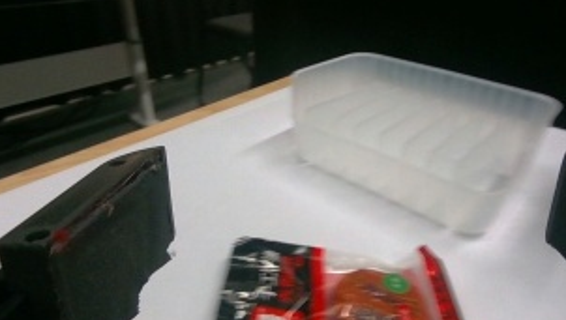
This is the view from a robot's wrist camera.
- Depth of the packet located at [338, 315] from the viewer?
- Close to 24.7 cm.
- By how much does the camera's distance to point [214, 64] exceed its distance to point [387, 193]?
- Looks like 238.3 cm.
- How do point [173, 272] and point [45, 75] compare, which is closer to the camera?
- That's point [173, 272].
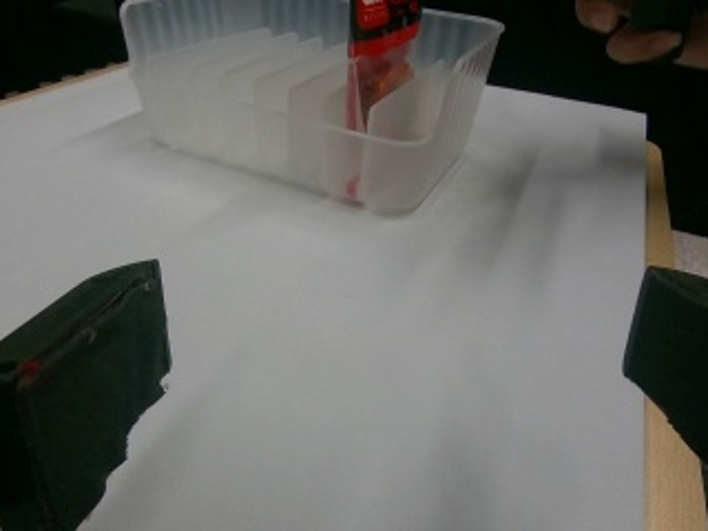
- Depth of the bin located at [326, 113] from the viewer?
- Close to 27.1 cm.
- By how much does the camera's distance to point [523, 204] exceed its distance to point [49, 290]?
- Looks like 8.7 cm.
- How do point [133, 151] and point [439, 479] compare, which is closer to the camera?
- That's point [439, 479].
